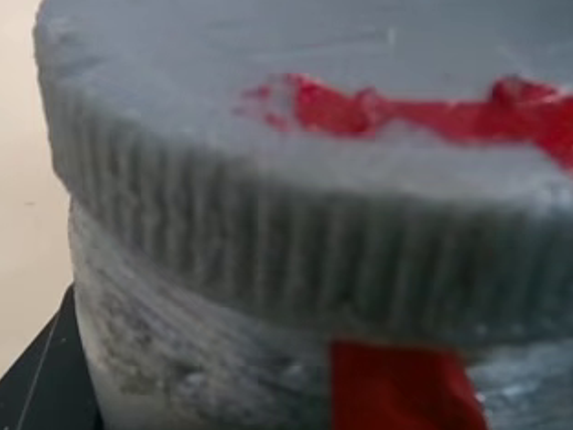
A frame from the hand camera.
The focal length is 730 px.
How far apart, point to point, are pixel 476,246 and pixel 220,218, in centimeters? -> 1.7
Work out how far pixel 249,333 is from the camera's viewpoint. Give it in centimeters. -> 5.2
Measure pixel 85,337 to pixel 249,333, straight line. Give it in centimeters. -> 1.6
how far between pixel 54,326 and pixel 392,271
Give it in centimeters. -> 3.8
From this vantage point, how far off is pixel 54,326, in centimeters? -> 7.2
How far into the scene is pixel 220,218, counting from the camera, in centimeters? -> 5.0
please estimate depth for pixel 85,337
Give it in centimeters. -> 6.0
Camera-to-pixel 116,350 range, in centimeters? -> 5.6
